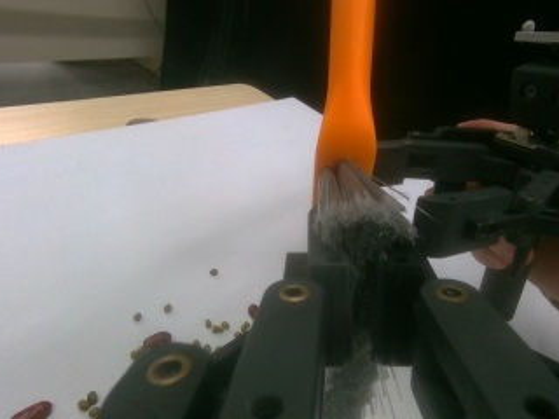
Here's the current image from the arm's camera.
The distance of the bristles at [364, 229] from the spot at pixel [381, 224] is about 0.004 m.
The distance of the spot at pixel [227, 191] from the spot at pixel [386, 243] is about 0.306 m.
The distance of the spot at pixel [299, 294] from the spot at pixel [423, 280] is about 0.027 m.
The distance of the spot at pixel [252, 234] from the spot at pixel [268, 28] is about 1.107 m.
